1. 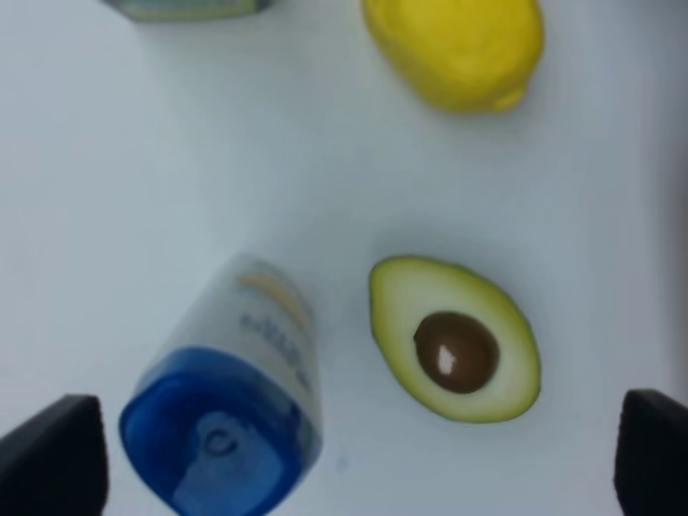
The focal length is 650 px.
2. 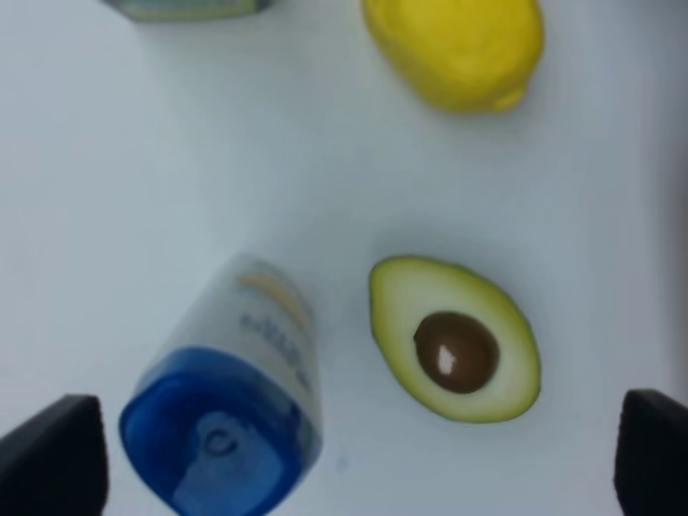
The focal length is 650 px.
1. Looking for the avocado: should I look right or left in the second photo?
Right.
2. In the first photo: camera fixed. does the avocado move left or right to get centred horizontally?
Left.
